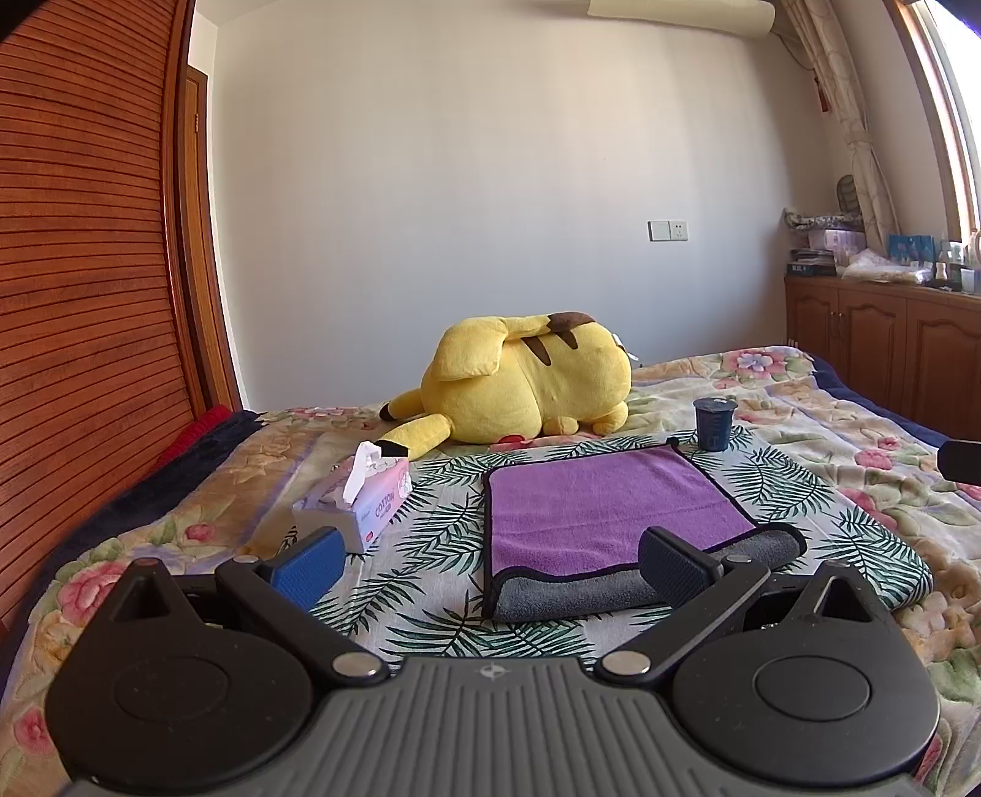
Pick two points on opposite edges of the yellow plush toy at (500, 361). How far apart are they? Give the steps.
True size ≈ 21.4 cm
Edges: (494, 317), (510, 435)
Size in pixels = √((510 − 494)² + (435 − 317)²) = 119 px
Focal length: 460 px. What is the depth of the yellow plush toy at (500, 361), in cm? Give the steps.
Depth = focal length × true size ÷ size in pixels = 460 × 21.4 ÷ 119 = 82.7 cm
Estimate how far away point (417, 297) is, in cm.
176.2
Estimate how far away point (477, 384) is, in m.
0.772
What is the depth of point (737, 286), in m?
1.731
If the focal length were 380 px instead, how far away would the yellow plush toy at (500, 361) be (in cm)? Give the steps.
Depth = focal length × true size ÷ size in pixels = 380 × 21.4 ÷ 119 = 68.3 cm
